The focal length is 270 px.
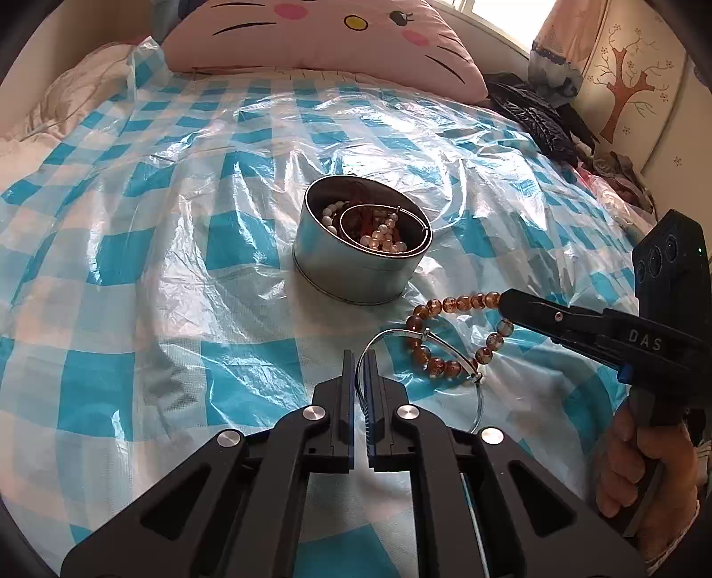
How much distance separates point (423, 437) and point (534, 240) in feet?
0.96

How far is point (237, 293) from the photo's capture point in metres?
0.16

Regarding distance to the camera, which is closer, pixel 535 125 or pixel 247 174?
pixel 247 174

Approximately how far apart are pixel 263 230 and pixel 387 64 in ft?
2.56

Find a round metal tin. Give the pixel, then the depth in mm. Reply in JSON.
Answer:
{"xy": [363, 272], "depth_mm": 171}

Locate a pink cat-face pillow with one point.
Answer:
[339,36]

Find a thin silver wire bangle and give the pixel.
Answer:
(479, 401)

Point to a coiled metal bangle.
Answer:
(421,223)

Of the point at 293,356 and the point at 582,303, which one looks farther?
the point at 582,303

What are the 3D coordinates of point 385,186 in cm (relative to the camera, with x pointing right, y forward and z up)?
(2.7, 22.3, 8.8)

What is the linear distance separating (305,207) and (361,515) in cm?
17.5

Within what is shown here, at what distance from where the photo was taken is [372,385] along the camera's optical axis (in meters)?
0.09

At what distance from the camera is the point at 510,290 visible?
15.3 cm

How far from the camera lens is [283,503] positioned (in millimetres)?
42

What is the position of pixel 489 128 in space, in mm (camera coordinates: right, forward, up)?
(356, 562, 422)

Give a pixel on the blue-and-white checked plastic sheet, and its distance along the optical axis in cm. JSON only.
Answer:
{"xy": [134, 267], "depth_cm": 15.5}

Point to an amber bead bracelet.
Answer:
(421, 355)

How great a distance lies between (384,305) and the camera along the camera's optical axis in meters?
0.20

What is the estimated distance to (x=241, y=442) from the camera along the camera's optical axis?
0.207 ft

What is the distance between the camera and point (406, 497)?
0.10 metres

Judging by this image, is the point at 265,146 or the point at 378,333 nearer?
the point at 378,333

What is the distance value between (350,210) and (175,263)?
0.14 meters

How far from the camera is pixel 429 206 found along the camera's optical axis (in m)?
0.28
